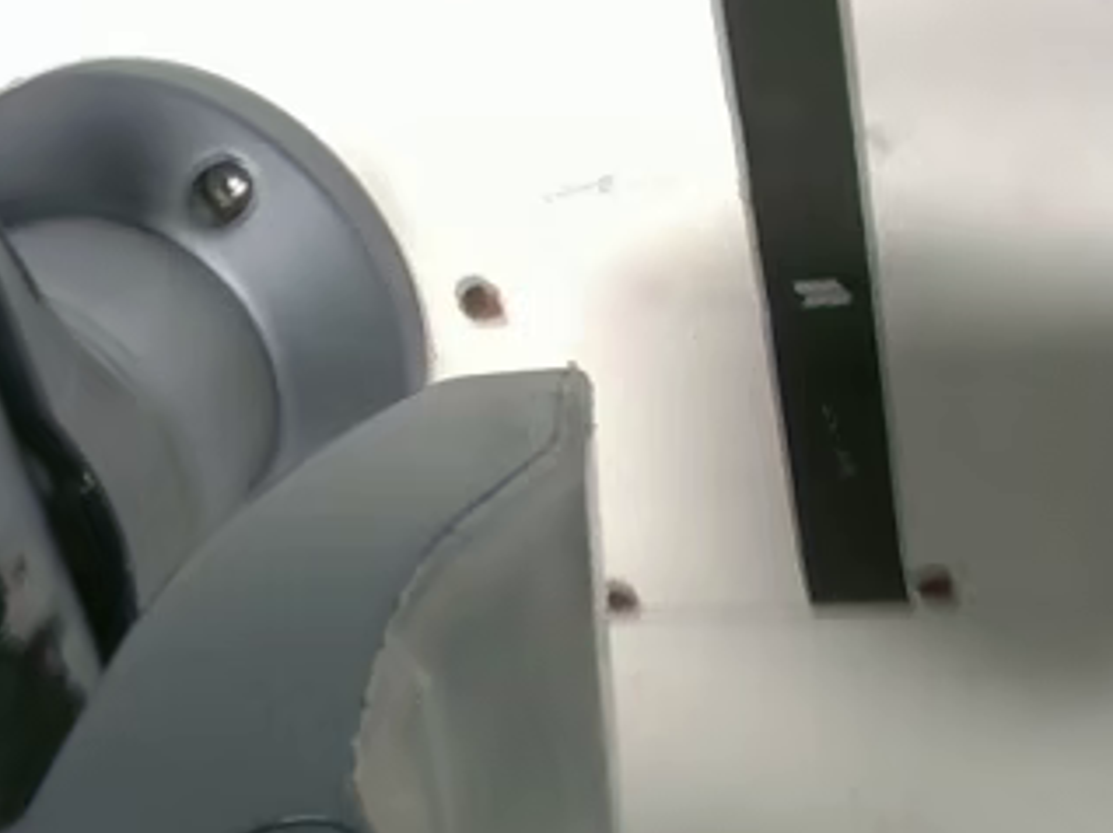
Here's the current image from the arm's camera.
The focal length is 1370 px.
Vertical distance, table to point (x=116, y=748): 17cm.
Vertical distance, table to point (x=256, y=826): 18cm.
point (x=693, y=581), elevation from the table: 0cm.
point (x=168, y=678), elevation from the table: 17cm.
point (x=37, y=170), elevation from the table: 2cm.
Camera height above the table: 23cm.
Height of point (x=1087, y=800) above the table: 0cm.
